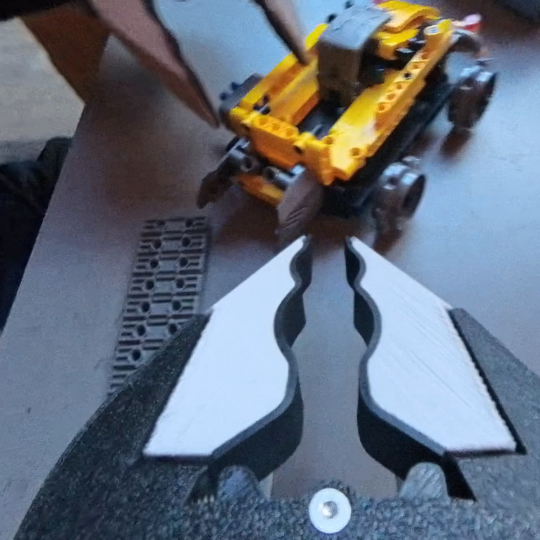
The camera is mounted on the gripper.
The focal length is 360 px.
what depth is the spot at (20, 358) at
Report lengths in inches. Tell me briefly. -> Looking through the camera, the spot at (20, 358) is about 8.3 in away.
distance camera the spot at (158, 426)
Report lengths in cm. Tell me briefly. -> Measured from the camera, the spot at (158, 426) is 7.1 cm away.
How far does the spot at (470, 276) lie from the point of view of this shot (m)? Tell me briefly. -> The spot at (470, 276) sits 0.170 m from the camera.
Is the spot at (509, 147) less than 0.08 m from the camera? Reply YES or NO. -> NO
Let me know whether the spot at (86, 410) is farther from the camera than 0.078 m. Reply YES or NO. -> YES
